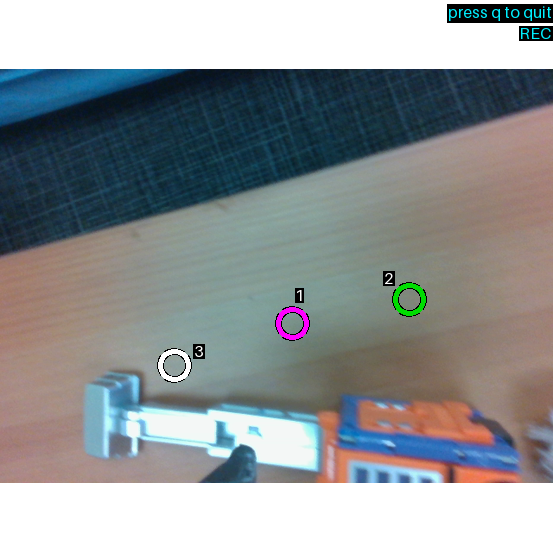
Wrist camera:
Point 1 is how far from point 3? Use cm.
About 4.3 centimetres.
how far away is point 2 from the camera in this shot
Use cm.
About 17.1 centimetres.
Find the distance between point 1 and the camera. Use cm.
About 17.5 centimetres.
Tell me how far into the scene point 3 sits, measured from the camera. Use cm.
About 18.0 centimetres.
